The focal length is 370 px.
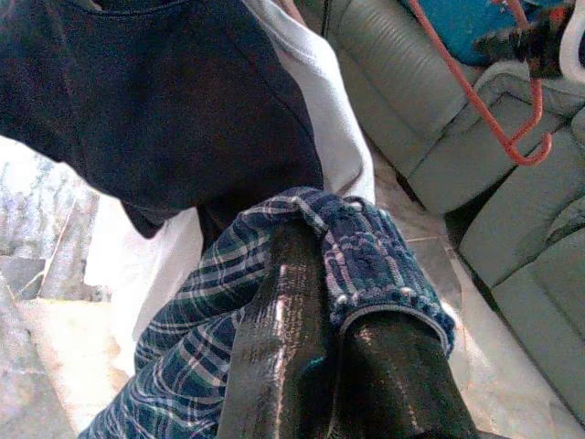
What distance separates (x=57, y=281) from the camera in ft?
2.666

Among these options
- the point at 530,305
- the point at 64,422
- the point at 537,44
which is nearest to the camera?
the point at 537,44

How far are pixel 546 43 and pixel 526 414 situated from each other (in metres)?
0.943

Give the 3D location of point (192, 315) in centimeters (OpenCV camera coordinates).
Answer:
(-3.1, 2.9, 11.3)

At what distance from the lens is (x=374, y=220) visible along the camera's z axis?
7.8cm

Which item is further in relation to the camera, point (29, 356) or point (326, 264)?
point (29, 356)

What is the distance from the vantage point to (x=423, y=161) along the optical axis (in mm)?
1138

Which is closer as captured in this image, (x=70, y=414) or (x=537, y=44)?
(x=537, y=44)

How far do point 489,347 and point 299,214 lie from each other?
1117 millimetres

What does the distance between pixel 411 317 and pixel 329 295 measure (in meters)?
0.014

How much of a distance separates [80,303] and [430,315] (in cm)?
89.8

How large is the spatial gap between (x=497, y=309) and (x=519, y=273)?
0.165 meters

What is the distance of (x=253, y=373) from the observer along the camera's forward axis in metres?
0.056

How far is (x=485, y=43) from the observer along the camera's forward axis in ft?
1.273

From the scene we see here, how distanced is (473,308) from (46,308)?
42.38 inches

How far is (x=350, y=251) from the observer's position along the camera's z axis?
0.069 metres

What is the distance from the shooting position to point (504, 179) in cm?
97.5

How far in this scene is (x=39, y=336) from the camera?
0.747 meters

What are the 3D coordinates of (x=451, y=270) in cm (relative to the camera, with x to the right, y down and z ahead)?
(47.1, 15.1, 112.8)

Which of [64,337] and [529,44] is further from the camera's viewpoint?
[64,337]

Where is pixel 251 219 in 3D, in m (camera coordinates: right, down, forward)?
(-0.012, 0.000, 0.099)

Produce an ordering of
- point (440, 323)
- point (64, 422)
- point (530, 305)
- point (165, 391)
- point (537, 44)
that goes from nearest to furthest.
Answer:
point (440, 323)
point (165, 391)
point (537, 44)
point (64, 422)
point (530, 305)

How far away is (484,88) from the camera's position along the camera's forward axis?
0.909 meters
